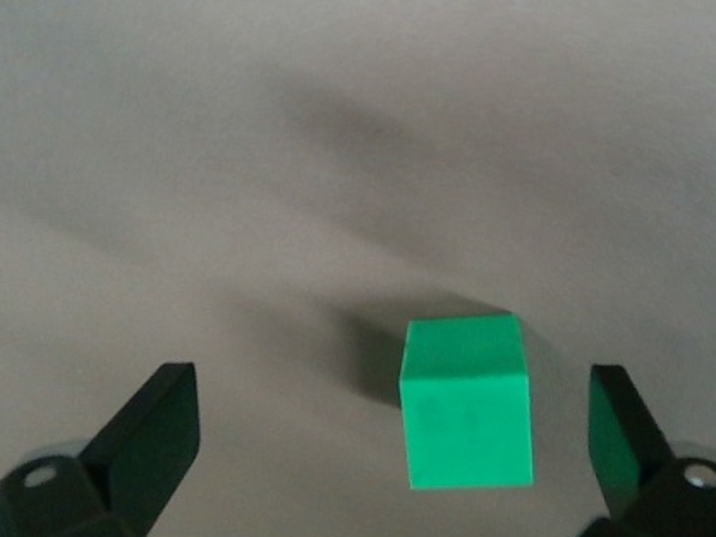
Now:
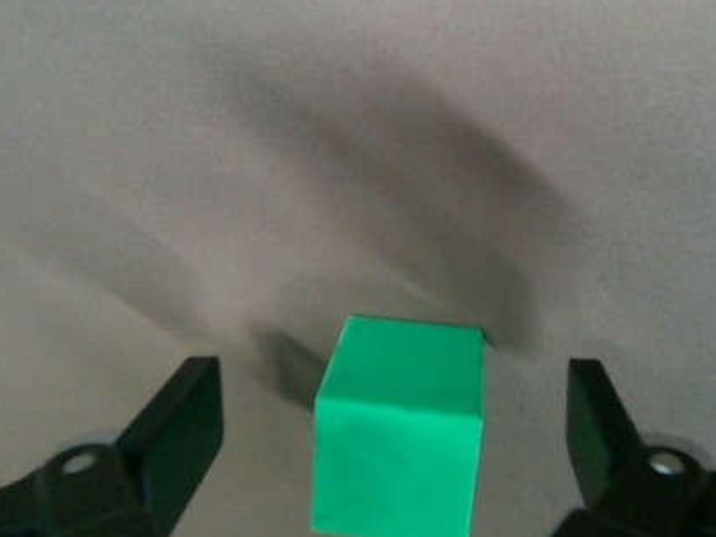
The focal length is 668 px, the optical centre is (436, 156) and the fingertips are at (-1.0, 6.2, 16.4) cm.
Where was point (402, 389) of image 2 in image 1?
[462, 365]
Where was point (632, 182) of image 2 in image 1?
[612, 179]
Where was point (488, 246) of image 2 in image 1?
[508, 243]
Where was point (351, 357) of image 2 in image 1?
[418, 349]
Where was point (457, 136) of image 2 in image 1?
[471, 159]
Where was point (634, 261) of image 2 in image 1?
[624, 241]
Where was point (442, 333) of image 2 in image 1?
[485, 321]
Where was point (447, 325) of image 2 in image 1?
[488, 314]
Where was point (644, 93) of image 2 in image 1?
[609, 109]
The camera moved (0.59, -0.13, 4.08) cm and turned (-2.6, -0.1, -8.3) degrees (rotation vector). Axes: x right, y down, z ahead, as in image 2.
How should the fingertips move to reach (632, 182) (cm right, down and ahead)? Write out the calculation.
Match in image 1: (612, 179)
Lens distortion: small
Corrected for the turn = (612, 179) rotated by (2.6, 0.1, 8.3) degrees = (610, 174)
Shift in x = 610 − 632 = -22 px
Pixels from centre = 610 − 436 = 174 px
Depth = (focal length × move right − pixels from centre × move ahead) ÷ shift = (668 × 0.59 − 174 × 4.08) ÷ (-22) = (394.12 − 709.92) ÷ (-22) = -315.8 ÷ (-22) = 14.4 cm
Right of the camera = (x − centre x) × depth ÷ focal length = (632 − 436) × 14.4 ÷ 668 = 4.2 cm
Down from the camera = (y − centre y) × depth ÷ focal length = (182 − 156) × 14.4 ÷ 668 = 0.6 cm
From the fingertips = (right, down, depth) − fingertips = (4.2, 0.6, 14.4) − (-1.0, 6.2, 16.4) = (5.2, -5.6, -2.0) cm
Would closing now pinch that exact spot? no
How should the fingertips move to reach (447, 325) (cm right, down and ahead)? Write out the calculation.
Match in image 1: (488, 314)
Lens distortion: small
Corrected for the turn = (488, 314) rotated by (2.6, 0.1, 8.3) degrees = (468, 288)
Shift in y = 288 − 325 = -37 px
Pixels from centre = 288 − 156 = 132 px
Depth = (focal length × move down − pixels from centre × move ahead) ÷ shift = (668 × (-0.13) − 132 × 4.08) ÷ (-37) = (-86.84 − 538.56) ÷ (-37) = -625.4 ÷ (-37) = 16.9 cm
Right of the camera = (x − centre x) × depth ÷ focal length = (447 − 436) × 16.9 ÷ 668 = 0.3 cm
Down from the camera = (y − centre y) × depth ÷ focal length = (325 − 156) × 16.9 ÷ 668 = 4.3 cm
From the fingertips = (right, down, depth) − fingertips = (0.3, 4.3, 16.9) − (-1.0, 6.2, 16.4) = (1.3, -1.9, 0.5) cm
Would closing now pinch that exact spot? no
